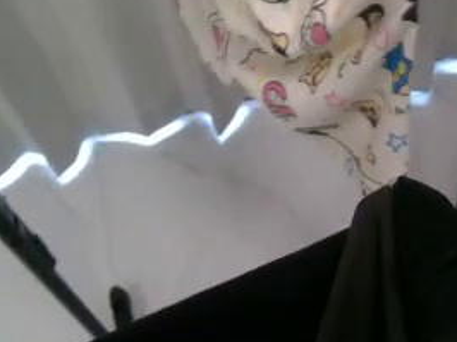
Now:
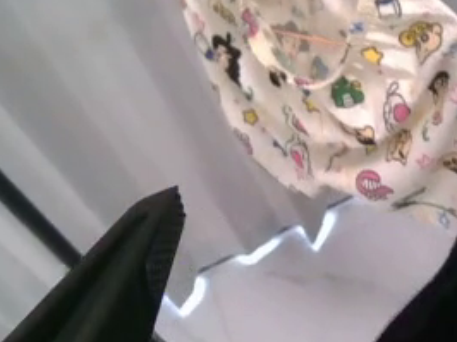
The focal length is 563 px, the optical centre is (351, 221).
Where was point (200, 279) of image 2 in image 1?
[86, 146]
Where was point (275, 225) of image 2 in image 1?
[181, 107]
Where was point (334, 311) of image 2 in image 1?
[225, 213]
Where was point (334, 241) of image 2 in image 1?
[242, 137]
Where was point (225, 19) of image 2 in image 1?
out of view
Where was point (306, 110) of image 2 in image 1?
out of view
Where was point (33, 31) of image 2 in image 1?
out of view
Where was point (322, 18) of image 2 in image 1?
out of view
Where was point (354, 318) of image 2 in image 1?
[245, 225]
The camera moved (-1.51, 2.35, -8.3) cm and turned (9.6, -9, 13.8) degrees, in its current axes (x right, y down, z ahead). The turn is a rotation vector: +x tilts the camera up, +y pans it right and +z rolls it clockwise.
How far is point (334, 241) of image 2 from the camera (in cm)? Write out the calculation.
In image 1: (242, 137)
Lens distortion: small
With the camera's turn undone = (242, 137) rotated by (-9.6, 9, -13.8) degrees = (326, 249)
Disparity in x = 326 - 334 = -8 px, too small to triangulate
Depth by eye ≈ 167.1 cm
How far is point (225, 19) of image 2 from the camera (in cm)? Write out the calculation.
In image 1: out of view, so can't triangulate
Depth by eye ≈ 66.1 cm
